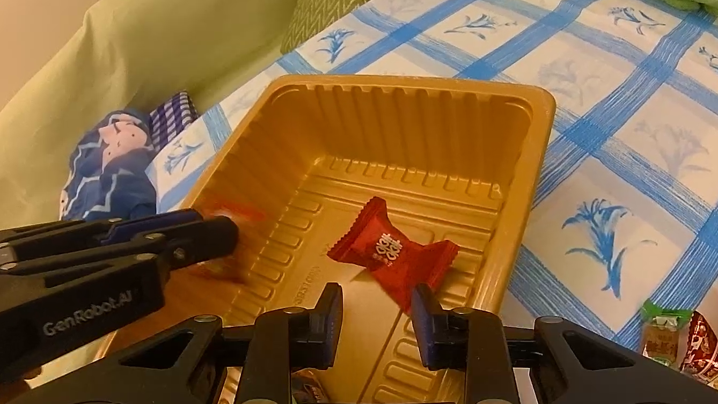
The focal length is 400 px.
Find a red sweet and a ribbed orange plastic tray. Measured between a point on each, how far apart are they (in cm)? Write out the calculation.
Red sweet: pixel (396, 261), depth ≈ 22.1 cm
Ribbed orange plastic tray: pixel (453, 154), depth ≈ 26.1 cm
Offset across the image ≈ 7.5 cm
Depth offset = 26.1 - 22.1 = 4.0 cm
Distance = sqrt(offset across the image^2 + depth offset^2) = sqrt(7.5^2 + 4.0^2) = 8.5 cm
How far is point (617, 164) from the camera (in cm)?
23.6
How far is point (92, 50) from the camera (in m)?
0.895
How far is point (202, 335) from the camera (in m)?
0.080
